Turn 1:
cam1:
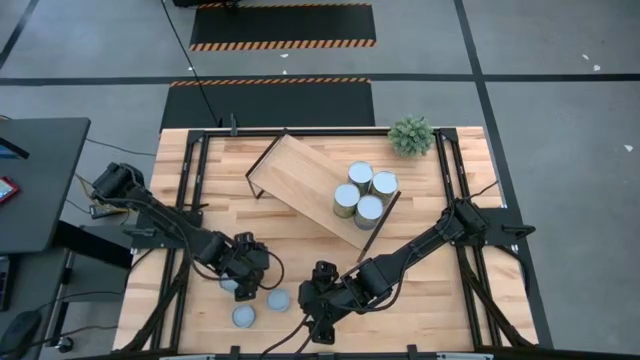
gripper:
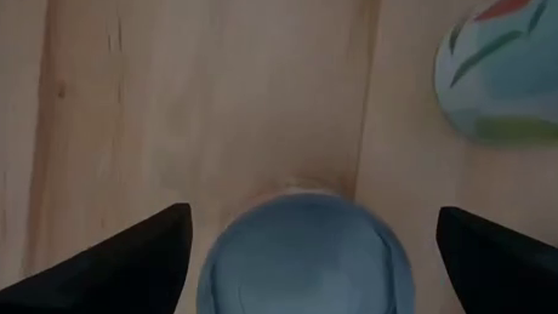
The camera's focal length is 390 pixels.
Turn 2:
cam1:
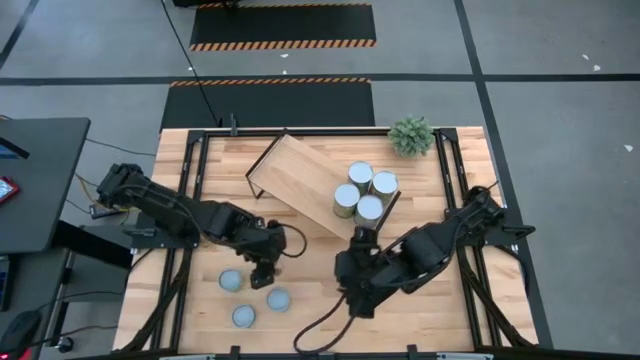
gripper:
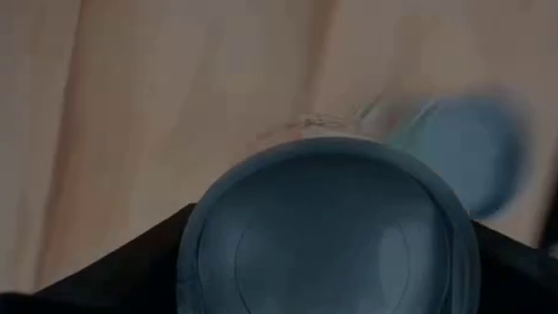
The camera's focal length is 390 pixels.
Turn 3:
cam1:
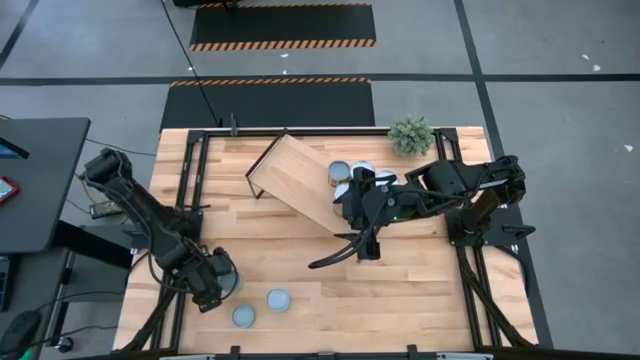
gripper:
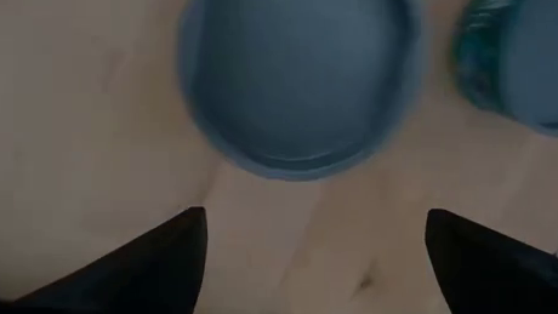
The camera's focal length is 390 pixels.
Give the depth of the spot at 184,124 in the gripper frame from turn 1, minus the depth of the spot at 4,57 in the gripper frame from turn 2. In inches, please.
-1.2
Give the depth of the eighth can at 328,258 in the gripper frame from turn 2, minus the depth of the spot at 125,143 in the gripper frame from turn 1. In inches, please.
-3.2
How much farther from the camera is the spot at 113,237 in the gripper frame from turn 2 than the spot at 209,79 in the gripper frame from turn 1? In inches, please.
2.2
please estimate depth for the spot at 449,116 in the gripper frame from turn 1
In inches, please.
6.3
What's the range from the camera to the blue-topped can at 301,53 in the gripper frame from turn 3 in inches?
4.0
